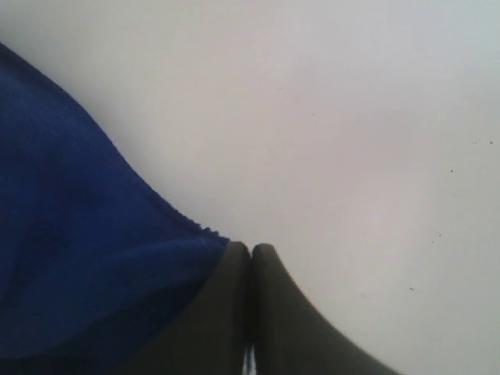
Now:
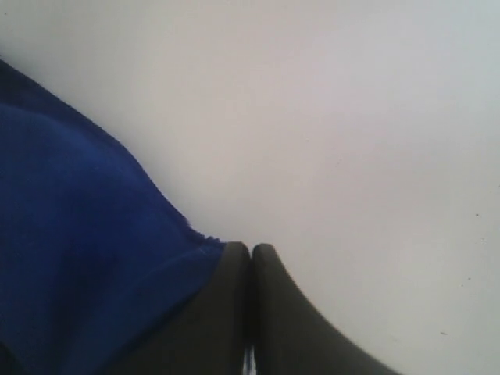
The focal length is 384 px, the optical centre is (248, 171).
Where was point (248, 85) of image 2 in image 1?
[215, 24]
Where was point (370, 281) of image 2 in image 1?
[342, 239]
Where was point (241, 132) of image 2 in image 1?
[208, 78]
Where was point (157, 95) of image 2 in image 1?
[108, 31]
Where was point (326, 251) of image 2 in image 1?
[298, 209]
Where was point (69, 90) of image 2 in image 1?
[0, 20]
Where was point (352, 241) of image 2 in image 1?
[325, 198]
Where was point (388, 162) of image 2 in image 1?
[365, 115]
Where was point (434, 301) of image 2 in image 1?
[404, 258]
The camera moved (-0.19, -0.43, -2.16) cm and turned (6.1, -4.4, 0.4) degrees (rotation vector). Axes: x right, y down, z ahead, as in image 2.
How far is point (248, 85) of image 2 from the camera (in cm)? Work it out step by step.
Same point in image 1: (215, 24)
Lens distortion: small
Without the rotation = (215, 24) rotated by (-6.1, 4.4, -0.4) degrees = (244, 70)
Shift in y = 70 − 85 = -15 px
Pixels from centre = 70 − 171 = -101 px
Depth = (focal length × move down − pixels from centre × move ahead) ÷ shift = (384 × (-0.43) − (-101) × (-2.16)) ÷ (-15) = (-165.12 − 218.16) ÷ (-15) = -383.28 ÷ (-15) = 25.6 cm
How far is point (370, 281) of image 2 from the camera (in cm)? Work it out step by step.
Same point in image 1: (342, 239)
Lens distortion: small
Without the rotation = (342, 239) rotated by (-6.1, 4.4, -0.4) degrees = (377, 283)
Shift in x = 377 − 370 = 7 px, too small to triangulate
Estimated depth ≈ 26.7 cm
